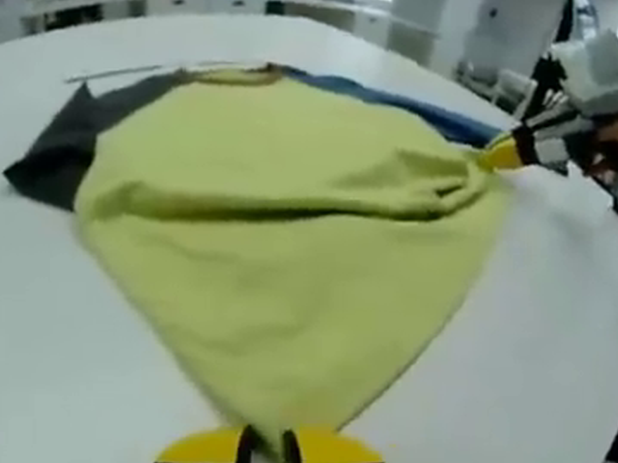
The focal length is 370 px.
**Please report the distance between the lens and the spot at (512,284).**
roughly 8.6 inches

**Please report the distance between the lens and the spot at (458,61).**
roughly 139.5 inches

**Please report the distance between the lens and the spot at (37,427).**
roughly 3.7 inches

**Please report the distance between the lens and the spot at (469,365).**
roughly 6.3 inches

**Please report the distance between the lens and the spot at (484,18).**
roughly 140.6 inches

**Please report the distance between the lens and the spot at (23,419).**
roughly 3.7 inches

